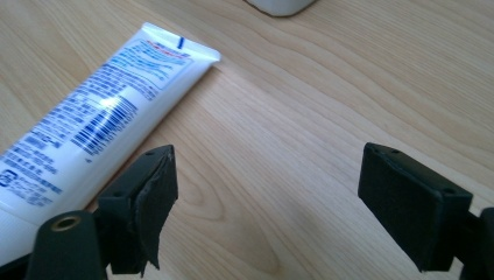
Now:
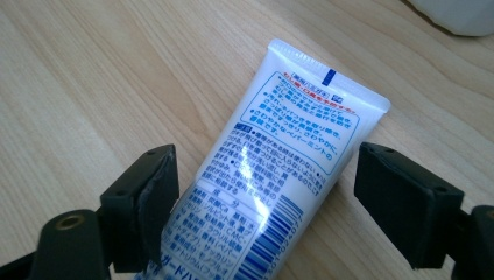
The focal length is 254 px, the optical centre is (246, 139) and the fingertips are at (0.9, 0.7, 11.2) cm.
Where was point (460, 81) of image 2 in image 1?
[277, 42]
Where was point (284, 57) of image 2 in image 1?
[152, 33]
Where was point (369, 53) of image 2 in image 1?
[217, 30]
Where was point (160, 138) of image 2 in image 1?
[58, 90]
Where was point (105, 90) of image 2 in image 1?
[22, 66]
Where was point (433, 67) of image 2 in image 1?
[260, 35]
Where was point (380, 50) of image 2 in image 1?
[224, 28]
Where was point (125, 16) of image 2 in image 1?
[44, 19]
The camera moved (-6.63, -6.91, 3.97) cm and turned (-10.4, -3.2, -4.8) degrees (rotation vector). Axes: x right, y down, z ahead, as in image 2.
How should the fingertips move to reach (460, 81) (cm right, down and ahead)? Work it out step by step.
Same point in image 1: (277, 42)
Lens distortion: small
Corrected for the turn = (277, 42) rotated by (10.4, 3.2, 4.8) degrees = (306, -13)
Shift in x = 306 − 460 = -154 px
Pixels from centre = 306 − 246 = 60 px
Depth = (focal length × move right − pixels from centre × move ahead) ÷ shift = (254 × (-6.63) − 60 × 3.97) ÷ (-154) = (-1684.02 − 238.2) ÷ (-154) = -1922.22 ÷ (-154) = 12.5 cm
Right of the camera ≈ 10.7 cm
Down from the camera ≈ -2.9 cm
From the fingertips = (right, down, depth) − fingertips = (10.7, -2.9, 12.5) − (0.9, 0.7, 11.2) = (9.8, -3.6, 1.3) cm
If I closed now, would that point be between the fingertips? no
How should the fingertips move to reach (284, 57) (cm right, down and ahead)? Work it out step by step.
Same point in image 1: (152, 33)
Lens distortion: small
Corrected for the turn = (152, 33) rotated by (10.4, 3.2, 4.8) degrees = (171, -31)
Shift in x = 171 − 284 = -113 px
Pixels from centre = 171 − 246 = -75 px
Depth = (focal length × move right − pixels from centre × move ahead) ÷ shift = (254 × (-6.63) − (-75) × 3.97) ÷ (-113) = (-1684.02 − (-297.75)) ÷ (-113) = -1386.27 ÷ (-113) = 12.3 cm
Right of the camera = (x − centre x) × depth ÷ focal length = (284 − 246) × 12.3 ÷ 254 = 1.8 cm
Down from the camera = (y − centre y) × depth ÷ focal length = (57 − 139) × 12.3 ÷ 254 = -4.0 cm
From the fingertips = (right, down, depth) − fingertips = (1.8, -4.0, 12.3) − (0.9, 0.7, 11.2) = (0.9, -4.7, 1.1) cm
If I closed now, would that point be between the fingertips? no
